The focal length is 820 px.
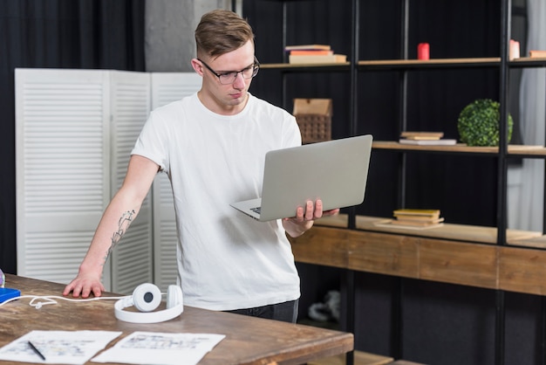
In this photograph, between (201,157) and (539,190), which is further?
(539,190)

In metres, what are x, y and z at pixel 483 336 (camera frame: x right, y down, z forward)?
(1.12, 0.82, 4.35)

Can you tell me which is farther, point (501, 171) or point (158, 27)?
point (158, 27)

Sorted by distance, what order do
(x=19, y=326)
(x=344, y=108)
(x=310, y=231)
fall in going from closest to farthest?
1. (x=19, y=326)
2. (x=310, y=231)
3. (x=344, y=108)

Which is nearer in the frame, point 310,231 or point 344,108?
point 310,231

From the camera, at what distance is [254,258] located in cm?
256

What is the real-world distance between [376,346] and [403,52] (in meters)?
1.71

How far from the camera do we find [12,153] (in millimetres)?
4441

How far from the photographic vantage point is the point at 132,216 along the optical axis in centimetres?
249

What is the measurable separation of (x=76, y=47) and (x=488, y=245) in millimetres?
2506

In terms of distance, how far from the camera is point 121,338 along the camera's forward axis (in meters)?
2.00

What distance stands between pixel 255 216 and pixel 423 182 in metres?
3.75

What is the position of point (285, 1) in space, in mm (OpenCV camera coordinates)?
(78, -1114, 5035)

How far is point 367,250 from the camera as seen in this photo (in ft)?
14.3

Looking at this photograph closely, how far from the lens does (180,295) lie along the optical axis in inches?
87.1

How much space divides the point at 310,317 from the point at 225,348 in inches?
165

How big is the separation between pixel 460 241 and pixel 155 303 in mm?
2247

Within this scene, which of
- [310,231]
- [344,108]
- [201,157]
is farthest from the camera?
[344,108]

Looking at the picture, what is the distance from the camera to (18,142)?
13.8 ft

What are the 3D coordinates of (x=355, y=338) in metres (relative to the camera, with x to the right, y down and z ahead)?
(0.50, 0.94, 4.92)

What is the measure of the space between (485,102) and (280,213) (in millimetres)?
2090

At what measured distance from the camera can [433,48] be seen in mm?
5844

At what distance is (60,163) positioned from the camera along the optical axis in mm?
4289
